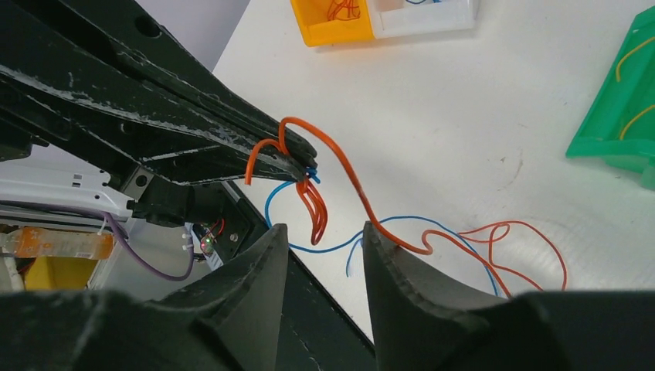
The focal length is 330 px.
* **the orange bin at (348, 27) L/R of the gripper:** right
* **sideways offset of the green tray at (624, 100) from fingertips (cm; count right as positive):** 21.3
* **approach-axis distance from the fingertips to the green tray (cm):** 11.7
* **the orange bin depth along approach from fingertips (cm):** 34.8
